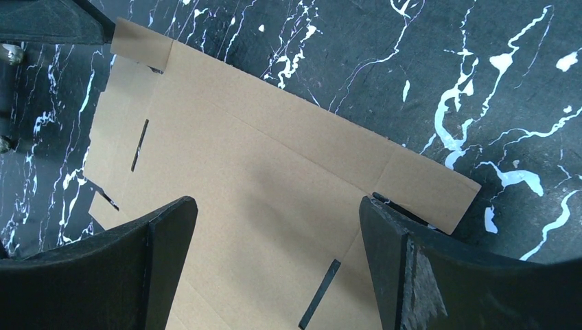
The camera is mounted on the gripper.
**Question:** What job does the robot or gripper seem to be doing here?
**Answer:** Folding a cardboard box

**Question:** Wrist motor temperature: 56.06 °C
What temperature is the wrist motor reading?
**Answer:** 56.06 °C

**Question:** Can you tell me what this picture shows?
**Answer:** A partly folded piece of brown cardboard with slots and creases lies on a black surface with white marble-like veins, with dark gripper fingers at the edge of the view.

**Question:** Teleop check — nudging the hand 2 cm forward, would it still be short of the sheet at column 260, row 158? (Y/N)
**Answer:** Y.

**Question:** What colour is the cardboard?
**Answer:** The cardboard is light brown.

